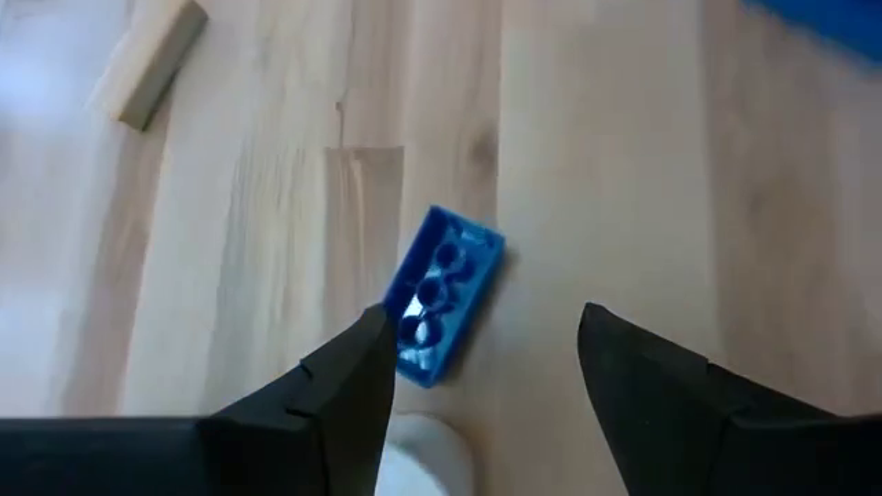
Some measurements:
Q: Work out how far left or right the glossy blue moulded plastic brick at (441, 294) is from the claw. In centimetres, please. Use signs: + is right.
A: -1.2
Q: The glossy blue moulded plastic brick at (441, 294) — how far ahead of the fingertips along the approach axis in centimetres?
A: 6.0
